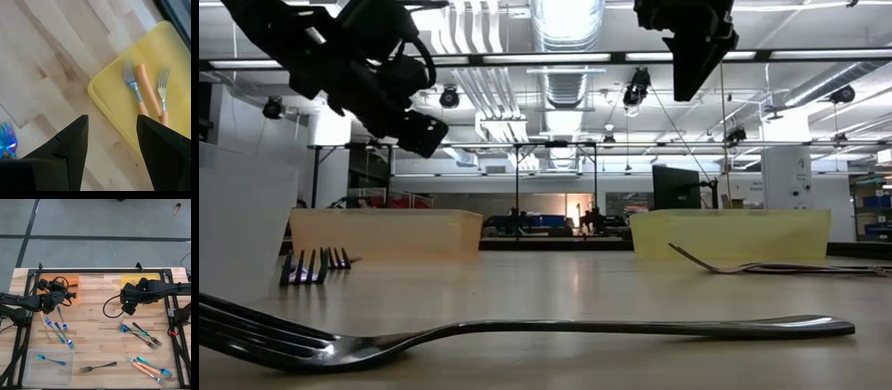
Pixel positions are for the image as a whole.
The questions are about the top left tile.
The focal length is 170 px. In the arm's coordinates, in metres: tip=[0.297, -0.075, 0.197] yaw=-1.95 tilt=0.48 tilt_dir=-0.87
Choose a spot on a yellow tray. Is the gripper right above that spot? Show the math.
Yellow tray: pixel (181, 101)
Spot straight below the gripper: (79, 111)
Offset right in the image ≈ 0.225 m
Offset up in the image ≈ 0.022 m
Image right, in the arm's axes = (cos(yaw), sin(yaw)) = (cos(-1.95), sin(-1.95)) = (-0.370, -0.929)
Image up, in the arm's axes = (-sin(yaw), cos(yaw)) = (0.929, -0.370)
Move = offset right * image right + offset up * image up = 0.225 * (-0.370, -0.929) + 0.022 * (0.929, -0.370) = (-0.063, -0.217) m
Target = tip + move = (0.297, -0.075) + (-0.063, -0.217) = (0.234, -0.292) m
Distance to move = sqrt((-0.063)^2 + (-0.217)^2) = 0.226 m
Lined up (within 0.02 m)? 0.226 >= 0.02, so no
